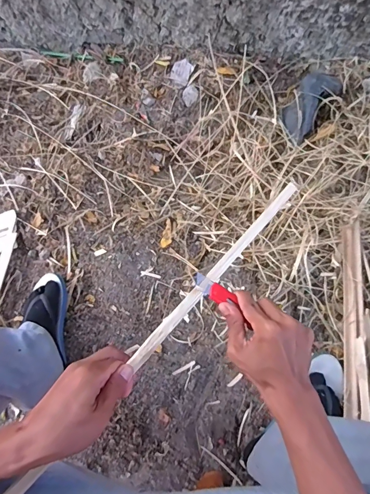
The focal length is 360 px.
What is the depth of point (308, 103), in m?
0.885
